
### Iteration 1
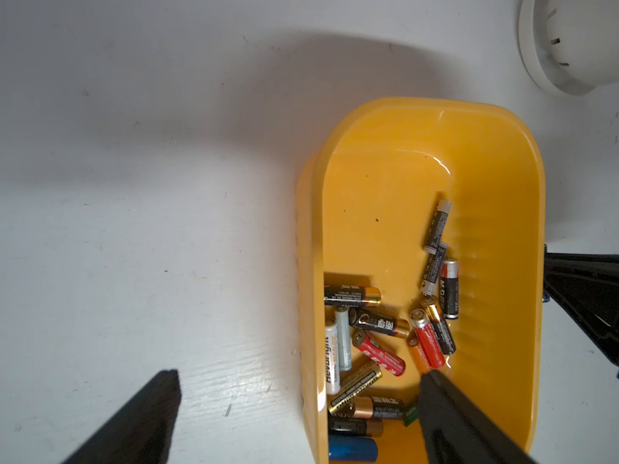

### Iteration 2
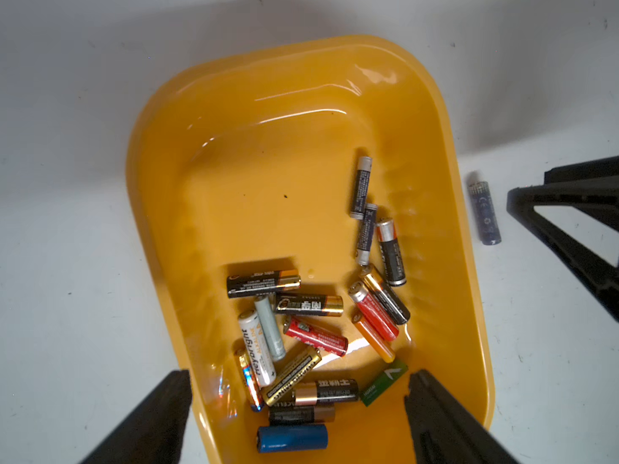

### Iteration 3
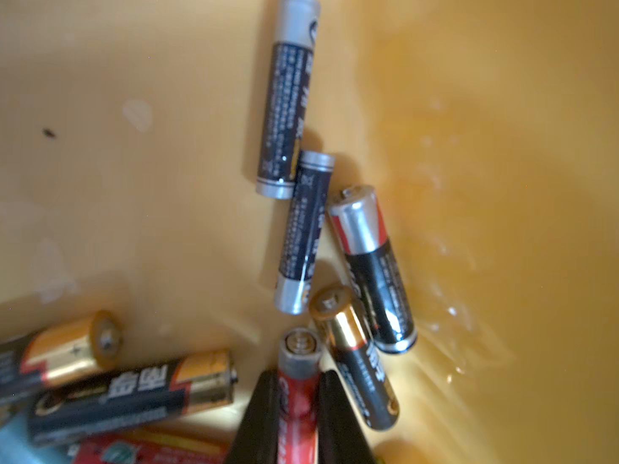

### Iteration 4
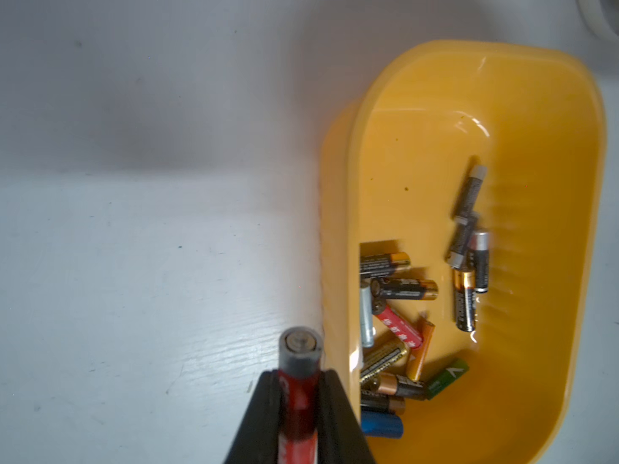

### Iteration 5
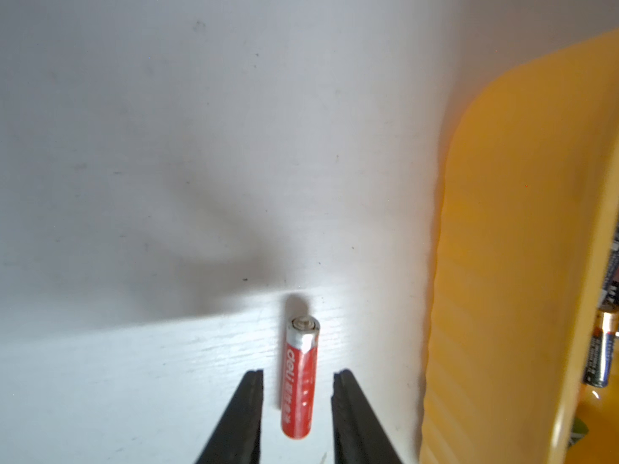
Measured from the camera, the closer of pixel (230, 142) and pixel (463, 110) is pixel (230, 142).
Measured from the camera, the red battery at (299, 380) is 0.115 m away.
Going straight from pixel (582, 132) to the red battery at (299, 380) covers 0.114 m.
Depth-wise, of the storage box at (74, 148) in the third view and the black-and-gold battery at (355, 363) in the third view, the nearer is the storage box.
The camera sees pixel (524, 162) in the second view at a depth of 0.238 m.
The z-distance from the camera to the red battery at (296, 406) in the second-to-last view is 0.086 m.
